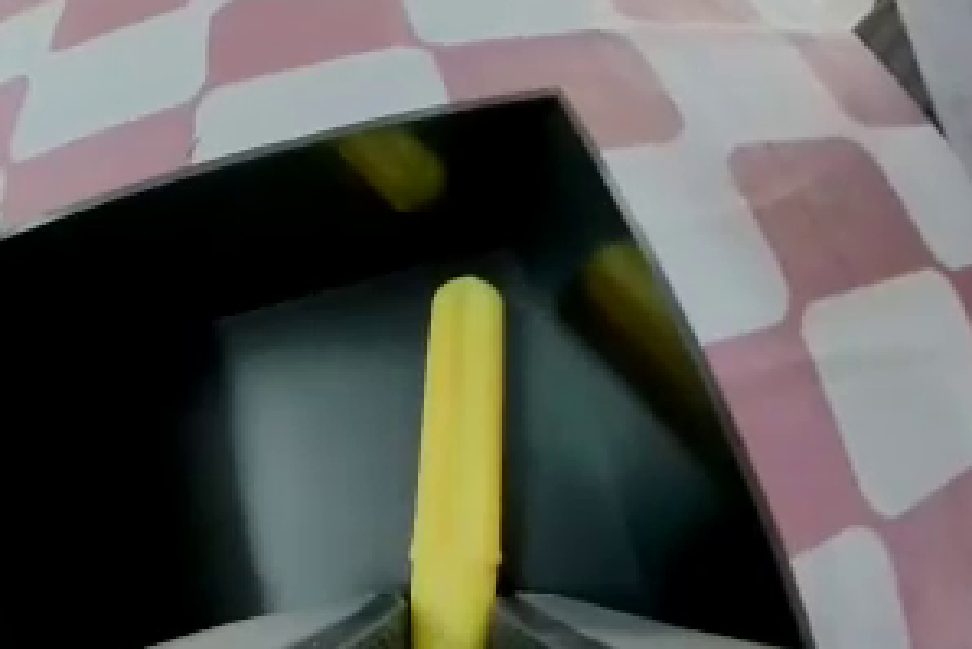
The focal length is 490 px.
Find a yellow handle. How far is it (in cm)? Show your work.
Pixel: (455, 396)
Opposite edges: (418, 489), (499, 494)
Size in pixels = sqrt((499 - 418)^2 + (494 - 489)^2) = 81 px
Real size: about 1.8 cm
Distance = focal length * real size / size in pixels = 490 * 1.8 / 81 = 10.9 cm
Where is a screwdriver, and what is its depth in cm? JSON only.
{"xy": [455, 513], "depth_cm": 10.4}
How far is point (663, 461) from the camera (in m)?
0.095
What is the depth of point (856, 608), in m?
0.113
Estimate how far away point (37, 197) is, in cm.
16.1
